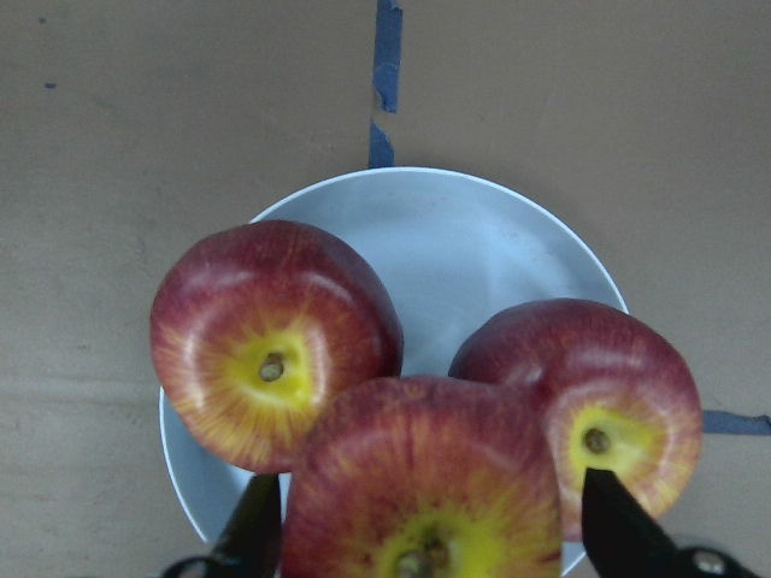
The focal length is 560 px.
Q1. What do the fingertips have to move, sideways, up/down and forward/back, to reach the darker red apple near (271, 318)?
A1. 44 millimetres to the left, 51 millimetres up, 3 millimetres back.

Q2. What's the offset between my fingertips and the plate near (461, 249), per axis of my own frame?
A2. 16 millimetres to the right, 67 millimetres up, 64 millimetres forward.

